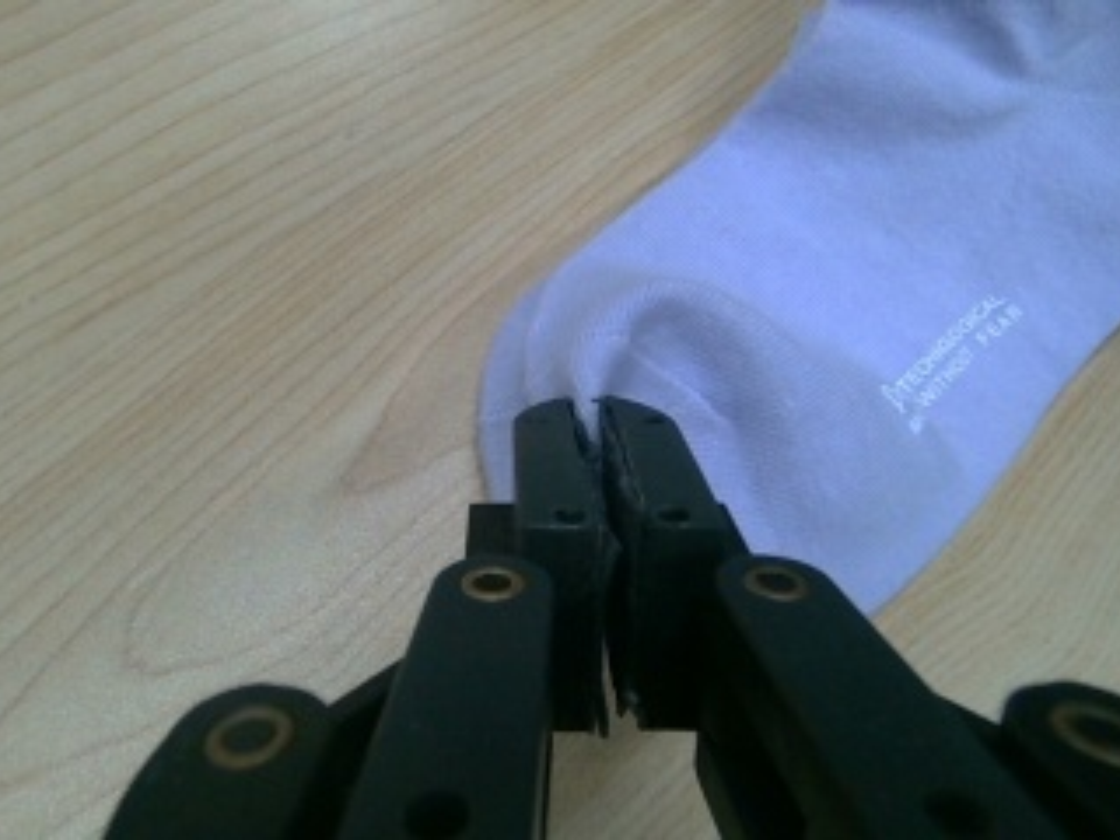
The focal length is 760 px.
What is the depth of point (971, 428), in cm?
13.0
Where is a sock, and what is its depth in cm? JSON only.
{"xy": [855, 292], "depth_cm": 14.3}
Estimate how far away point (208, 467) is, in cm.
12.7
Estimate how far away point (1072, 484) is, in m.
0.140
